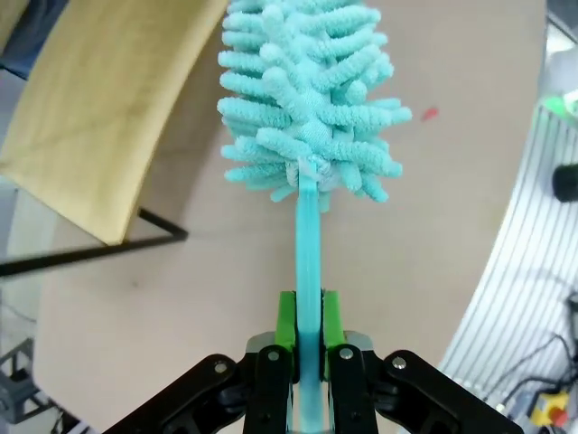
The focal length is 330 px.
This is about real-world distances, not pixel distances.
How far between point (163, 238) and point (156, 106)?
14.5 cm

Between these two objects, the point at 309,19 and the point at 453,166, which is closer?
the point at 309,19

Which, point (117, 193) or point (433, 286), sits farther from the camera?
point (433, 286)

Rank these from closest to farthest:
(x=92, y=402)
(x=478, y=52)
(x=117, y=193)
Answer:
1. (x=117, y=193)
2. (x=478, y=52)
3. (x=92, y=402)

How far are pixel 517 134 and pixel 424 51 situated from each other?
7.07 inches

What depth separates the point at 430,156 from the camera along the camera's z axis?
39.0 centimetres

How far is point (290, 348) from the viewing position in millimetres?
108

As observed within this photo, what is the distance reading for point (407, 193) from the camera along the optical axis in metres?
0.393

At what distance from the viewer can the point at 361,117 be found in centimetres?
11.7

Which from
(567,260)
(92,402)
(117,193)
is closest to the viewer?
(117,193)

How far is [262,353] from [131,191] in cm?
19.6

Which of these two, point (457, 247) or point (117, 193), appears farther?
point (457, 247)

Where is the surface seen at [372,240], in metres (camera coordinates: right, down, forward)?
(0.103, 0.024, 0.397)

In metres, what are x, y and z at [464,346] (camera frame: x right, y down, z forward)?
(0.333, 0.237, 0.532)

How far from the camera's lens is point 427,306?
0.396 meters

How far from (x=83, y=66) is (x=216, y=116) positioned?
0.189 meters

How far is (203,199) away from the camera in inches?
15.97

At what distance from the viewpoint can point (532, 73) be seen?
375 mm

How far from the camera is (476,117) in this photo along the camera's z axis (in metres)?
0.384

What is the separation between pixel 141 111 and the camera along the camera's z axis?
9.43 inches

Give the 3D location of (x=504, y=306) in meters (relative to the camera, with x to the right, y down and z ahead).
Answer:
(0.417, 0.165, 0.527)

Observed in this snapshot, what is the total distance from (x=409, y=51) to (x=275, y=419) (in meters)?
0.452

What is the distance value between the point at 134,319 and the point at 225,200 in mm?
217
